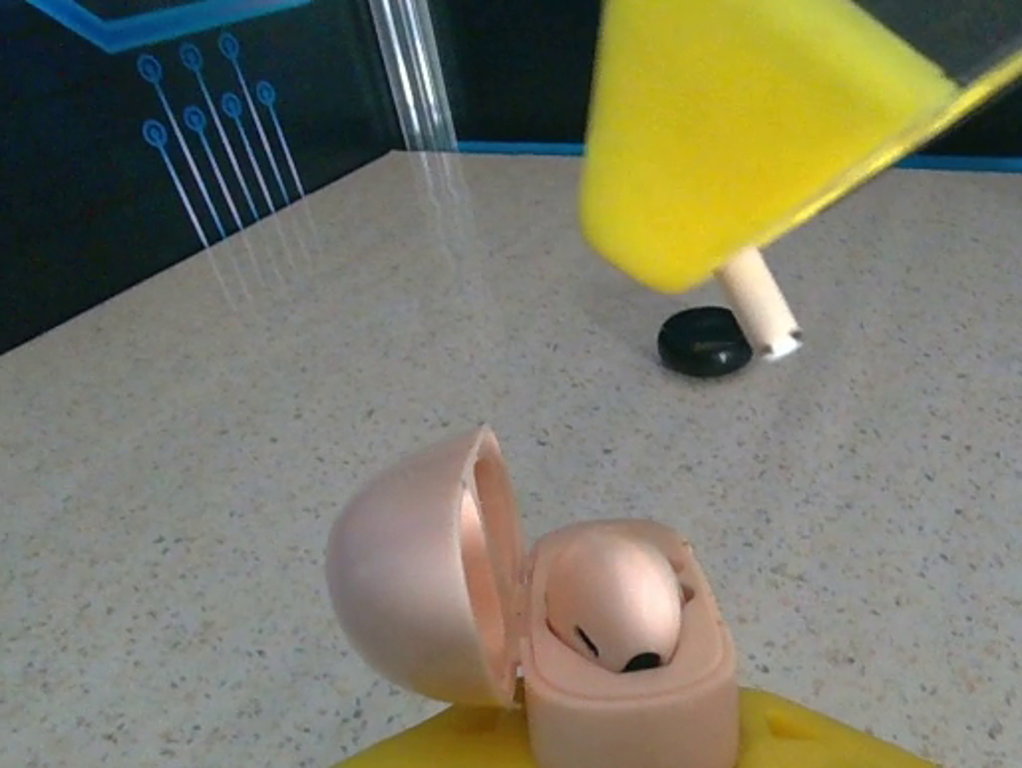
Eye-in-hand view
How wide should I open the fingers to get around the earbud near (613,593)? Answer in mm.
I'd estimate 13 millimetres.

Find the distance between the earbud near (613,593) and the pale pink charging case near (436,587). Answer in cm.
Straight line: 1.5 centimetres.

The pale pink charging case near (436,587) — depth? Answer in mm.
About 64 millimetres.

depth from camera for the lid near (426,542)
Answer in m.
Close to 0.065 metres.

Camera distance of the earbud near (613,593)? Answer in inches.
It's roughly 2.7 inches from the lens.

